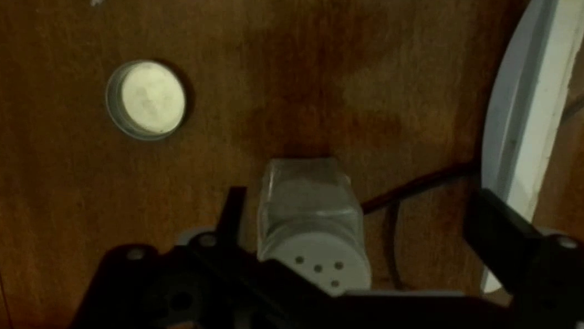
> What's the range from the camera to pixel <28, 147>? (Unit: m)
0.234m
> What's the depth to pixel <35, 207>? (Unit: m)
0.244m
> What is the Euclidean distance between pixel <35, 207> and pixel <167, 168>? (Unit: m)
0.087m
> distance camera pixel <167, 168>
(Unit: m)
0.239m
> Find the depth of pixel <56, 126>. (Unit: m)
0.231m
> Tell me the distance between the camera and pixel <454, 142>. (Unit: m)
0.238m
> Say how far pixel <56, 126> is from pixel <454, 142>. (Unit: m)
0.231m
